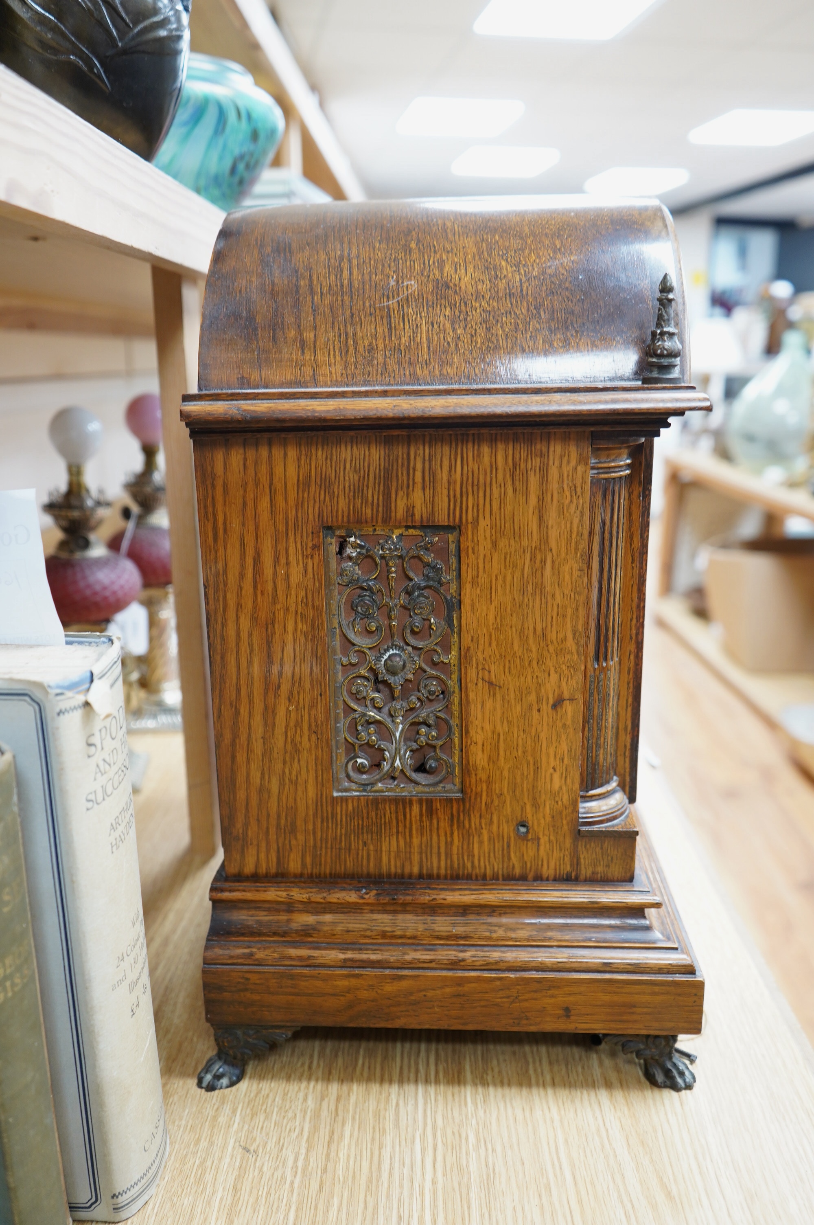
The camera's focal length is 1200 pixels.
**Question:** Which would be longer on a tape measure, the brass claw foot at <657, 1059> or the oak bracket clock?
**Answer:** oak bracket clock

**Question:** camera to the cranberry glass lamp at <152, 572> distance pls
I need it in cm. Number only.
**Answer:** 96

**Question:** Please estimate how far the brass claw foot at <657, 1059> lies from the cranberry glass lamp at <152, 572>. I need it in cm. Number only.
**Answer:** 55

**Question:** Give me the depth of the brass claw foot at <657, 1059>. I need it in cm. Number only.
**Answer:** 60

**Question:** Estimate the physical length of the cranberry glass lamp at <152, 572> from the picture. I need it in cm. Number only.
**Answer:** 27

